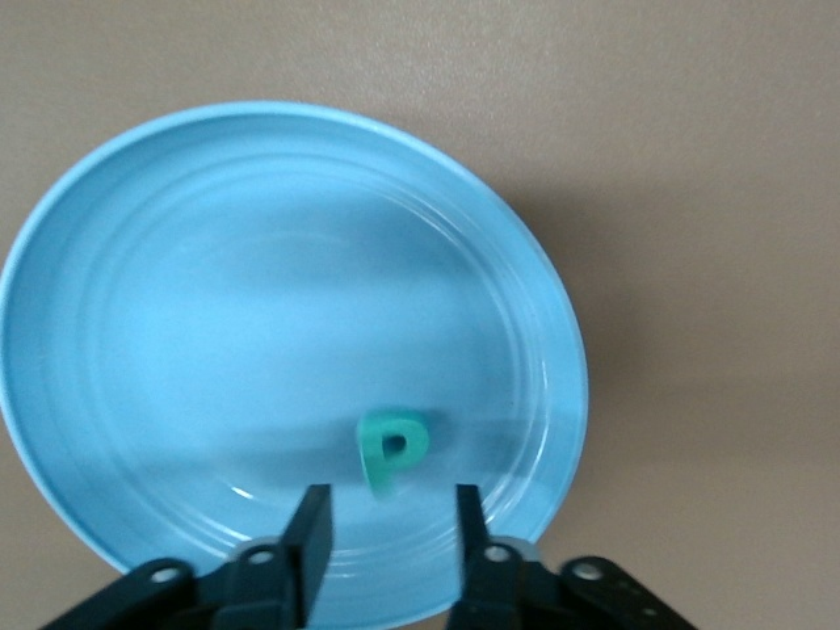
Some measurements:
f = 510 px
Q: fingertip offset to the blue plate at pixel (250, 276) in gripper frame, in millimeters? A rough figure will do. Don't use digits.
left: fifty millimetres; up: seventy-six millimetres; forward: nineteen millimetres

